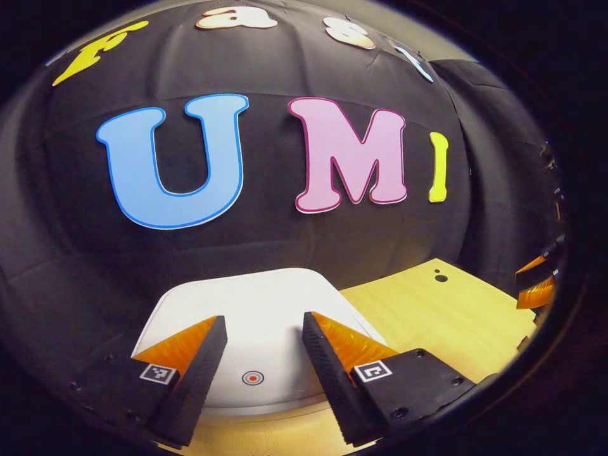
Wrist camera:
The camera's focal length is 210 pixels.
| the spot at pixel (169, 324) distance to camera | 145 mm |
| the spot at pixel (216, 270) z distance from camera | 448 mm |
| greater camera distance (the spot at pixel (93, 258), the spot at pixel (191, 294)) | The spot at pixel (93, 258) |
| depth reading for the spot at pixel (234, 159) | 361 mm |
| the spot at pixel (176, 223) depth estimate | 360 mm |
